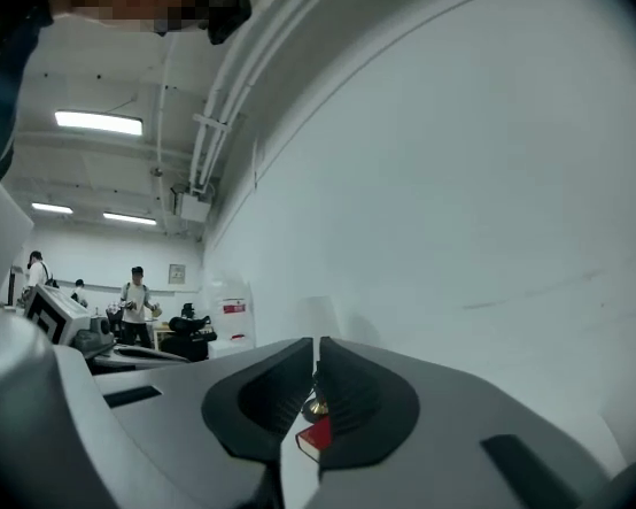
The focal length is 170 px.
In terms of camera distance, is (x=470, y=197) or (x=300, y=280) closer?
(x=470, y=197)

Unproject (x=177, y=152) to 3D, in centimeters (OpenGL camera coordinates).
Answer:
(-229.3, 163.6, -211.4)

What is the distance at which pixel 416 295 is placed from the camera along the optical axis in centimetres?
40.8

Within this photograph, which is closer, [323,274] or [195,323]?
[323,274]

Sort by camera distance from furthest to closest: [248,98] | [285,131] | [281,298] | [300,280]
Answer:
[248,98] > [285,131] > [281,298] > [300,280]

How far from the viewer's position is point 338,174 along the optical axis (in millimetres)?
680

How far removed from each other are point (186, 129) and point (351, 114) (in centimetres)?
276.5

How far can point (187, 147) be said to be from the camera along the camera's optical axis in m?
2.175

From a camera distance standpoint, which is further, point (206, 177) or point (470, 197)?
point (206, 177)

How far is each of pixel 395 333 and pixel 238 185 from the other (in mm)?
2272

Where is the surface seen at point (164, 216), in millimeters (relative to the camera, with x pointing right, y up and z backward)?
(-3651, 875, -3312)

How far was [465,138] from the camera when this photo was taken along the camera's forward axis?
1.038 ft

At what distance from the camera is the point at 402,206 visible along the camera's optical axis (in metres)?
0.460

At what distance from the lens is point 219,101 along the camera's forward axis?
50.73 inches

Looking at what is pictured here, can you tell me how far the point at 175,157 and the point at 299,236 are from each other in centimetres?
303.1

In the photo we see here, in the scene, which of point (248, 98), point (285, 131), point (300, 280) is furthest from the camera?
point (248, 98)

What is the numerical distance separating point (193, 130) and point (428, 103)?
3072mm

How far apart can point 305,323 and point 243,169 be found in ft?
6.859

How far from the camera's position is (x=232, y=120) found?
1321mm

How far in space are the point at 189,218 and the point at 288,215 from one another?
3.255 metres

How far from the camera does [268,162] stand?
51.41 inches

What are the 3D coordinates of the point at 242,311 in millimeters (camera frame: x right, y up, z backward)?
(-555, -426, -1201)

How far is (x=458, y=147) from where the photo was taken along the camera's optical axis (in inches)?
13.13
